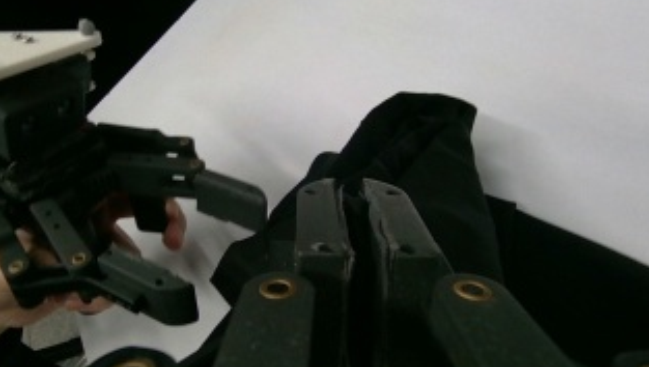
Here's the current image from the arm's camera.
By what amount is point [484, 173] deeper than point [623, 266] in meters?
0.051
By what amount is point [623, 54] deeper than point [160, 303] in meters?
0.043
By what amount is point [585, 15] deeper than point [1, 59] in meters?
0.048
